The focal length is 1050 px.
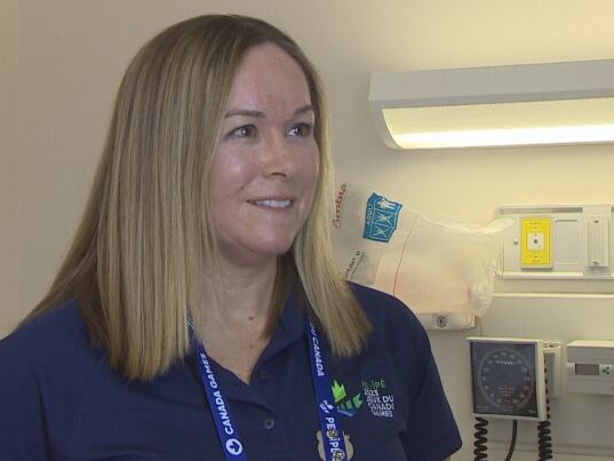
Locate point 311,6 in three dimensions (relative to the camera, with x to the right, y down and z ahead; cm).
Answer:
(1, -52, 246)

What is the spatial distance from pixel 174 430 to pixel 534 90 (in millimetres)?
1048

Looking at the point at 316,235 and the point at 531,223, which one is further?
the point at 531,223

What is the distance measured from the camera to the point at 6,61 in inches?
104

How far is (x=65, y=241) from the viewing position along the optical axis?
8.75 ft

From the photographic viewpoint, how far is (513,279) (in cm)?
229

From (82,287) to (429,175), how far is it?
1.06 meters

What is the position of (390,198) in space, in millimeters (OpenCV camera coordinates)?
(188, -72, 2374)

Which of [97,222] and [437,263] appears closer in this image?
[97,222]

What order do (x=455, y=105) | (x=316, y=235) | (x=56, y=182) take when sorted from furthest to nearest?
1. (x=56, y=182)
2. (x=455, y=105)
3. (x=316, y=235)

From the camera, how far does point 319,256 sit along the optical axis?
1.63 metres

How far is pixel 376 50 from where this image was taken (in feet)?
7.84

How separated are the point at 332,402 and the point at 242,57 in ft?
1.63

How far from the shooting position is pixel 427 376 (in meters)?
1.70

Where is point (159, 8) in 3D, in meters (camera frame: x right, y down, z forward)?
(-0.36, -0.55, 2.59)

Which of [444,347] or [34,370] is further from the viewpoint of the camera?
[444,347]

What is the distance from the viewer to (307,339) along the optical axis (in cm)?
155

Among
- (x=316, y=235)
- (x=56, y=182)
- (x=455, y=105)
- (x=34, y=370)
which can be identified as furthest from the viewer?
(x=56, y=182)

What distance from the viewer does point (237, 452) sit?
1363 mm

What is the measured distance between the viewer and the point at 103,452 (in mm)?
1342

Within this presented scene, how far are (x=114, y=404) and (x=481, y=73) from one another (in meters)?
1.07

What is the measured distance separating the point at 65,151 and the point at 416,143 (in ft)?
3.03

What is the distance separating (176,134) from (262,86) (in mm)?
137
